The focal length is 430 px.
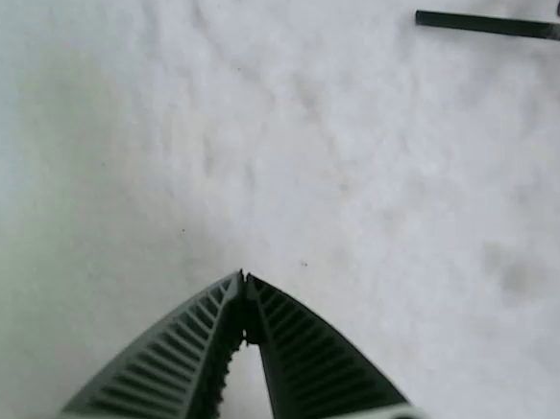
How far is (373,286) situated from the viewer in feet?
0.503

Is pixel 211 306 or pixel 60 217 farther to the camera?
pixel 60 217

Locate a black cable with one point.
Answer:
[497, 24]

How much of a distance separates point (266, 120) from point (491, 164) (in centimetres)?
7.9

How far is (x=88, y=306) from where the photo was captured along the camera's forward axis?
183 millimetres

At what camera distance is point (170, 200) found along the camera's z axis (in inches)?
6.82

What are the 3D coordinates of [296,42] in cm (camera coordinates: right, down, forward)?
(0.6, -6.2, 16.0)

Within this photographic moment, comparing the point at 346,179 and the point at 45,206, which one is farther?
the point at 45,206

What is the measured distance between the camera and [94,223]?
18.2 cm

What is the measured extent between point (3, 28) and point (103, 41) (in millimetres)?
55

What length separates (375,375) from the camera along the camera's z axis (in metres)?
0.087

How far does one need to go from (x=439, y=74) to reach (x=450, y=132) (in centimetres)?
2.0

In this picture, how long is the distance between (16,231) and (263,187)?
4.59 inches

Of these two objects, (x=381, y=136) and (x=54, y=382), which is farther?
(x=54, y=382)

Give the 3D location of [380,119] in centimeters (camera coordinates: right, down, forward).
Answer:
(3.5, -3.2, 15.2)

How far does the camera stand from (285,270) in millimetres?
161

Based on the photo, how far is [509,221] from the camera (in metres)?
0.143

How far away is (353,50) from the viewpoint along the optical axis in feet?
0.508
